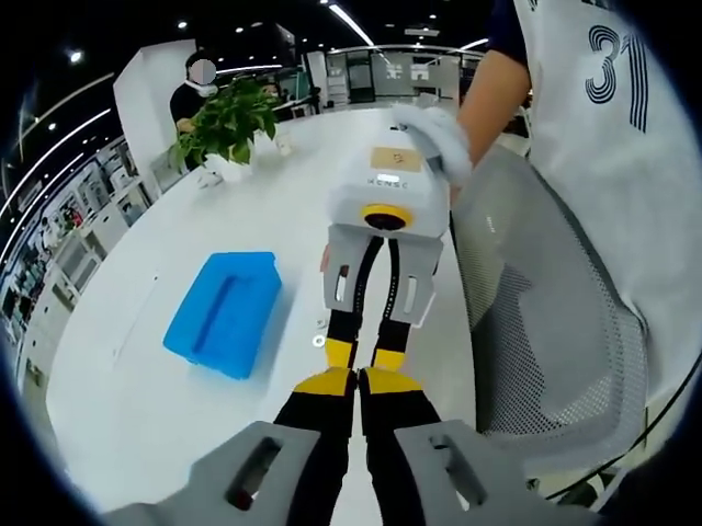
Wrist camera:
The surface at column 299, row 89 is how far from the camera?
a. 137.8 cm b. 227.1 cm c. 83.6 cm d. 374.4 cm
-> a
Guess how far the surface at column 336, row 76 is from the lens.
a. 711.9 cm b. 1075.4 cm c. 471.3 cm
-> c
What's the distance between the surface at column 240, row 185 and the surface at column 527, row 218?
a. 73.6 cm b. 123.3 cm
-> a
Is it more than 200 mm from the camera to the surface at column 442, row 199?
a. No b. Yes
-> a
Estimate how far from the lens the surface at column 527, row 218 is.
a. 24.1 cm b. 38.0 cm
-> a
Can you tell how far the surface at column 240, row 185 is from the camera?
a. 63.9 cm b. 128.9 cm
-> a
